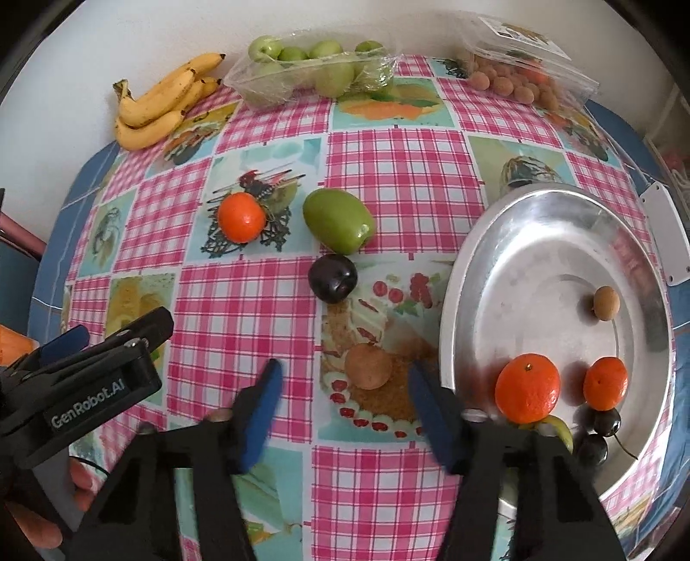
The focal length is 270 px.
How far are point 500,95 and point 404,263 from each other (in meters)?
0.27

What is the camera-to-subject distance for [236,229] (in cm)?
16.9

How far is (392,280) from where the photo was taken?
0.17 m

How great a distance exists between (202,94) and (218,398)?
0.42 metres

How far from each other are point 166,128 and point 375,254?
356 mm

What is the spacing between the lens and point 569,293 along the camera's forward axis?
0.14 meters

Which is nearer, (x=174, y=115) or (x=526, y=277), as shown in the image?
(x=526, y=277)

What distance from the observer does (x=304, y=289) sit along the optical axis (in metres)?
0.18

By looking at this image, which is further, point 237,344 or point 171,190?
point 171,190

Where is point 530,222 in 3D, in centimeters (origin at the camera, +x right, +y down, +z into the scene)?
(13.3, -5.3, 14.8)

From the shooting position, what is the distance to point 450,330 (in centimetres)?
12.3

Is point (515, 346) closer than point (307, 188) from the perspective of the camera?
Yes

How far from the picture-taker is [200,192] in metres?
0.22

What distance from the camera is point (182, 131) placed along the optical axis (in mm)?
270

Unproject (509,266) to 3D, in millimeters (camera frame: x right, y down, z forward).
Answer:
(115, -21, 156)

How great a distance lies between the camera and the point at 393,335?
0.16 m

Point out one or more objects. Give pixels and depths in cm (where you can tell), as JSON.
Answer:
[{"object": "orange", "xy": [241, 216], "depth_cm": 16.6}, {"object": "green fruit", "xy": [338, 222], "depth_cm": 15.1}, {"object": "plum", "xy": [333, 277], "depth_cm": 15.3}, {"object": "small brown fruit", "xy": [605, 304]}]

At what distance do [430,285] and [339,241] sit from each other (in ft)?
0.21
